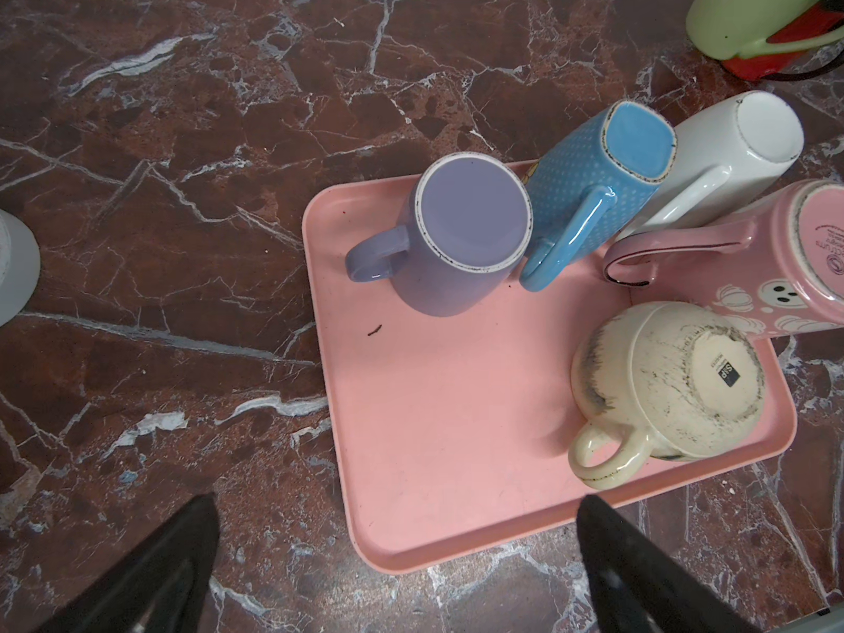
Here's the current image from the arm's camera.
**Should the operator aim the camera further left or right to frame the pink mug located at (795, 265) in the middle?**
right

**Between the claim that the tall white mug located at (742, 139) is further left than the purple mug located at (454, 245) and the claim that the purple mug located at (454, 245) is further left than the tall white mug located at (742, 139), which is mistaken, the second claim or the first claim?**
the first claim

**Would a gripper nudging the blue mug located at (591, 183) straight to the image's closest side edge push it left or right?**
right

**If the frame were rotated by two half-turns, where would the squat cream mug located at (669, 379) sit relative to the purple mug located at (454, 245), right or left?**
right

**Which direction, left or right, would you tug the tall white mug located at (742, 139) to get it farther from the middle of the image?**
right

